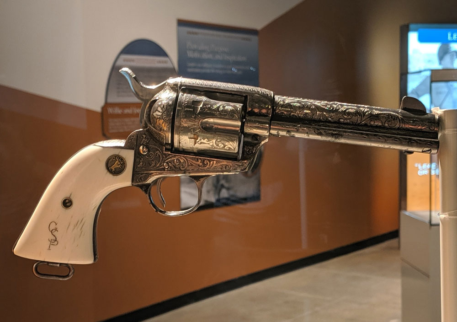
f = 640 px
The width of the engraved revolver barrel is 0.023 metres.
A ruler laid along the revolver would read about 0.258 metres.
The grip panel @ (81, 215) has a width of 0.038 metres.
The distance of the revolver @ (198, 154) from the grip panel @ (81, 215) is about 0.087 metres.
